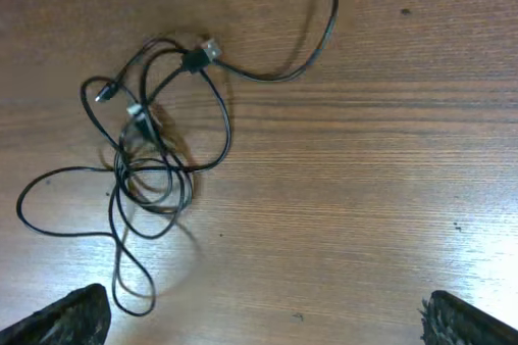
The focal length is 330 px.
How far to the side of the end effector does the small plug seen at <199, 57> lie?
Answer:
0.056 m left.
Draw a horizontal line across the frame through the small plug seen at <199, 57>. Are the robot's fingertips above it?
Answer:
No.
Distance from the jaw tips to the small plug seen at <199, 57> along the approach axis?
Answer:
0.197 m or so.
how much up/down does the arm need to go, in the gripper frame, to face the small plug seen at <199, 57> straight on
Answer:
Should be 0.054 m up.
